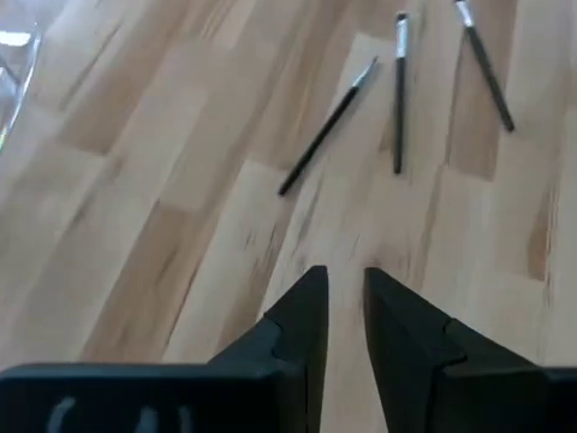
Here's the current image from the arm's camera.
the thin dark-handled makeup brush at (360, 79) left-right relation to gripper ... right
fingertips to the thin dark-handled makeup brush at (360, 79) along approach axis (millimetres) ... 231
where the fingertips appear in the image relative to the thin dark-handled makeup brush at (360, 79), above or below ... below
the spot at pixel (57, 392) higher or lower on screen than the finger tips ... lower
